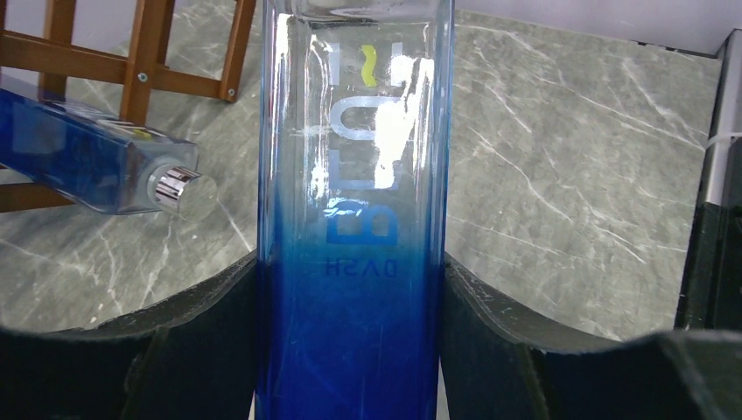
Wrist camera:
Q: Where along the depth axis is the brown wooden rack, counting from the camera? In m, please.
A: Around 0.271 m.
